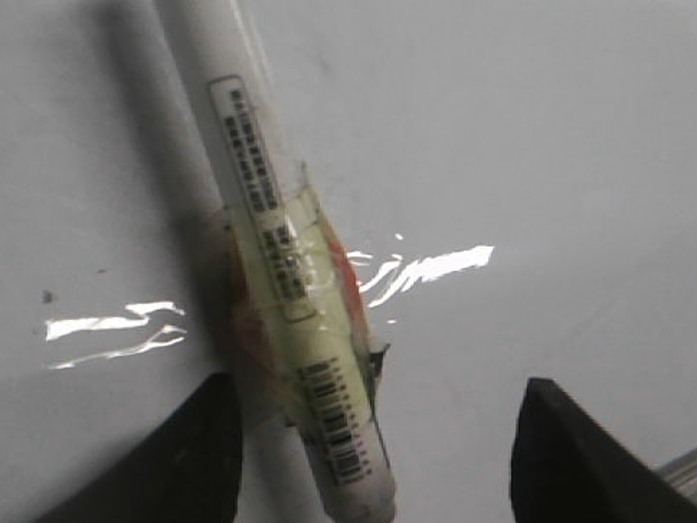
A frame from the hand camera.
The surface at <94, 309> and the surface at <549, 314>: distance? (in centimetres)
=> 11.9 centimetres
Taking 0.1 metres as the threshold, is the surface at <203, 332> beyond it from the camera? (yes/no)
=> Yes
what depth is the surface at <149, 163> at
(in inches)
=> 5.2 inches
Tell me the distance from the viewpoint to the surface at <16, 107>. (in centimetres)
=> 12.0 centimetres
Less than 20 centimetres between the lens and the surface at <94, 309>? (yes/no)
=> Yes
